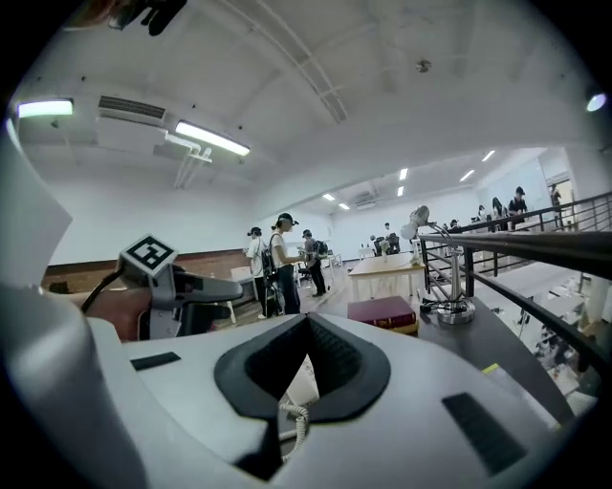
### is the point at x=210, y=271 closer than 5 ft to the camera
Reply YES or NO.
NO

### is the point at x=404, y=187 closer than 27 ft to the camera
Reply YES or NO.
YES

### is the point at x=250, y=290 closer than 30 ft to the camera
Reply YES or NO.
YES

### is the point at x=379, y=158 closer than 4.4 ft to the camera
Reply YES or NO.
NO

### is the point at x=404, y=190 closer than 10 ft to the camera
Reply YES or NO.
NO

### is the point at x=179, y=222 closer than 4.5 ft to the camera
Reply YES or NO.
NO

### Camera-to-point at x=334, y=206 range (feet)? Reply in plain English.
It's 20.5 ft away.

